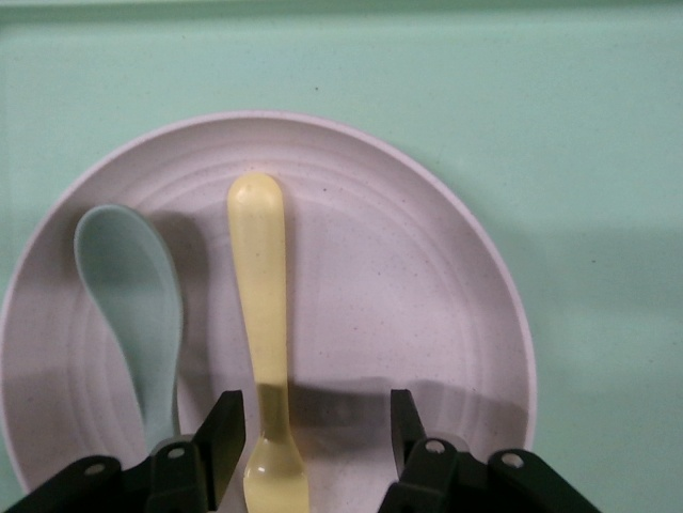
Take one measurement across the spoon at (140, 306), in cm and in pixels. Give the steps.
Physical size ≈ 7.4 cm
Endpoints: (101, 205), (174, 393)
Apparent size = √((174 − 101)² + (393 − 205)²) = 202 px
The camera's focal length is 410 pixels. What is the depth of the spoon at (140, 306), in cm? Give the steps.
Distance = focal length × physical size ÷ apparent size = 410 × 7.4 ÷ 202 = 15.0 cm
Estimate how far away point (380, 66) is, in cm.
16.2
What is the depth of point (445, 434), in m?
0.16
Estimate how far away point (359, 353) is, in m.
0.17
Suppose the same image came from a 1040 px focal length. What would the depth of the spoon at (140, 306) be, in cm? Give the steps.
Distance = focal length × physical size ÷ apparent size = 1040 × 7.4 ÷ 202 = 38.1 cm
